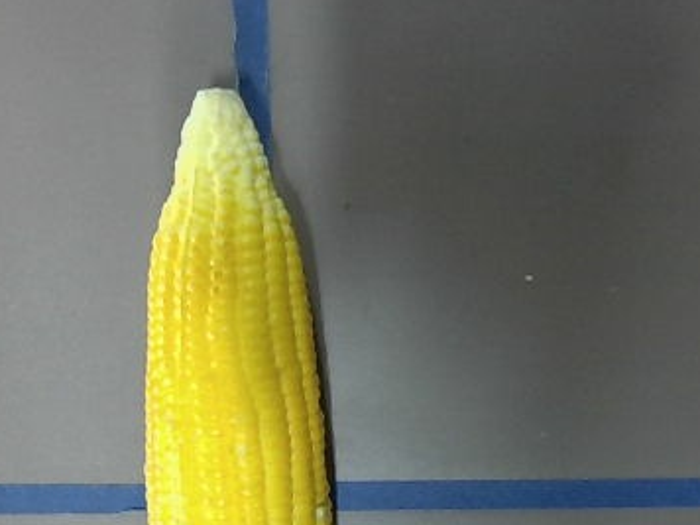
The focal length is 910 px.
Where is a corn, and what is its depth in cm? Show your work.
Position in the image: (236, 443)
Edge pixels: (148, 426), (321, 416)
Span in the image = sqrt((321 - 148)^2 + (426 - 416)^2) = 173 px
True span ≈ 4.6 cm
Depth = focal length * true span / span in the image = 910 * 4.6 / 173 = 24.2 cm
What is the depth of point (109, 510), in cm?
29.1
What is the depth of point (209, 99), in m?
0.238
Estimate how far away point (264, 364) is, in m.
0.237
